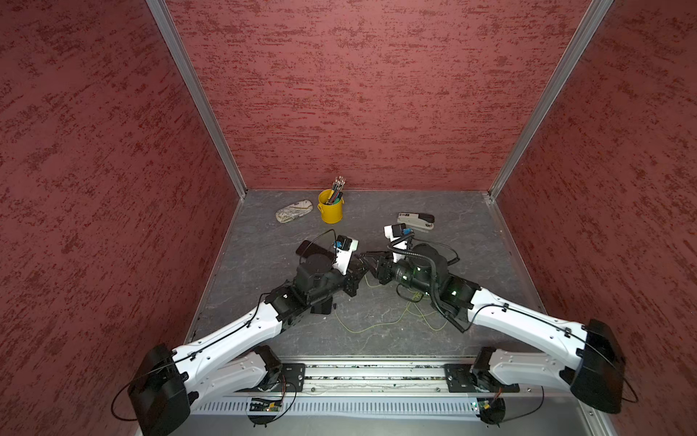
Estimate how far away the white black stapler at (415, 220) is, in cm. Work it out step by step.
True size ≈ 15.3 cm
Opposite edges: (396, 219), (434, 222)
Size in pixels = √((434 − 396)² + (222 − 219)²) = 38 px
Focal length ≈ 260 px
Distance from the camera = focal length × true size ÷ size in pixels = 260 × 15.3 ÷ 38 = 104.7 cm
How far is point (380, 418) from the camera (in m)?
0.709
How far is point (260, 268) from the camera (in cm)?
98.5
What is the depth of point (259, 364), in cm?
62.9
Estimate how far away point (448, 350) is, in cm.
81.5
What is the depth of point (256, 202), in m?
1.204
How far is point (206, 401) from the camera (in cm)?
51.1
